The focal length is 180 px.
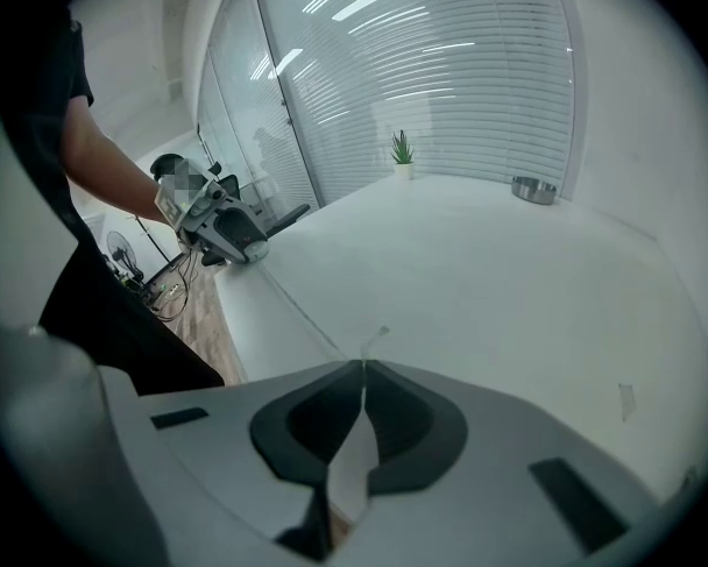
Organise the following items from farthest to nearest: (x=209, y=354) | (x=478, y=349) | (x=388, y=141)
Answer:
(x=209, y=354) → (x=388, y=141) → (x=478, y=349)

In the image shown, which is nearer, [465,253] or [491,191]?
[465,253]

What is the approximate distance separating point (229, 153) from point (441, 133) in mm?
2503

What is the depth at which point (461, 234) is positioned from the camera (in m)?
0.22

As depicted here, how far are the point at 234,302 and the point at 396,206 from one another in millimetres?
333

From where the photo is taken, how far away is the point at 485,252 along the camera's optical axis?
187 millimetres

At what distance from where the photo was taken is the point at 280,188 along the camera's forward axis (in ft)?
4.23

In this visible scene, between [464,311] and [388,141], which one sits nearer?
[464,311]

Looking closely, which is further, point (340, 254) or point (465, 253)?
point (340, 254)

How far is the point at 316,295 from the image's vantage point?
0.660 ft

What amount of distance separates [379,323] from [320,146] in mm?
950

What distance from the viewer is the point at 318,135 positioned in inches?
27.38

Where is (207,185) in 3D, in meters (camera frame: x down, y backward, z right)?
(-0.157, -0.217, -0.243)

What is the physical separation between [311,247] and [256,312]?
136 mm

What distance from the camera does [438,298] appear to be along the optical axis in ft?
0.53

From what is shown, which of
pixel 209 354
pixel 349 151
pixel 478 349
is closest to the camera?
pixel 478 349

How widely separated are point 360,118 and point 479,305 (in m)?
0.75

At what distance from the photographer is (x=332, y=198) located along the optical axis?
3.198 ft

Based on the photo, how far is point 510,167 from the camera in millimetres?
317

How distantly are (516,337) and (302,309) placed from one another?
0.21m

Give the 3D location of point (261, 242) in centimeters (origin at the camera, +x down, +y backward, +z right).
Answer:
(-7.6, -30.7, -17.6)

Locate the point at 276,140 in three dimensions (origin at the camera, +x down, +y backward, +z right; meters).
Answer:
(-0.930, -0.898, -0.520)

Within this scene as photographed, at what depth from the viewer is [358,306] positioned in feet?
0.58
